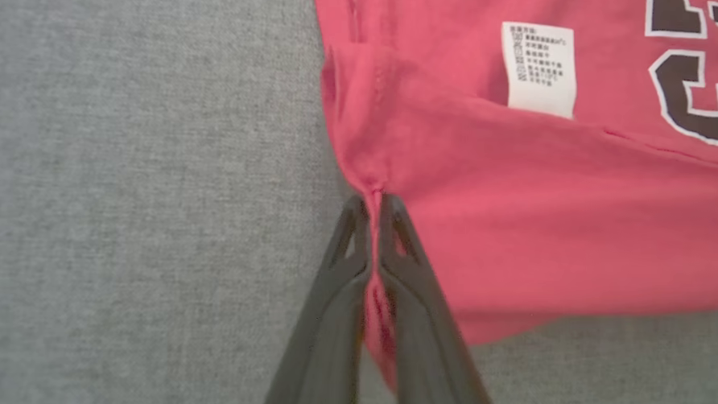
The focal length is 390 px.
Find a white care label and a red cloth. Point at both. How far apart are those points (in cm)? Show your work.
White care label: at (538, 67), depth ≈ 13.0 cm
Red cloth: at (583, 212), depth ≈ 13.3 cm
Offset across the image ≈ 5.2 cm
Depth offset = 13.3 − 13.0 = 0.3 cm
Straight-line distance = √(offset across the image² + depth offset²) = √(5.2² + 0.3²) = 5.2 cm
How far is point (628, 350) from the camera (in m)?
0.140
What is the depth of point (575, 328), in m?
0.136
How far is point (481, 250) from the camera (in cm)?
12.2
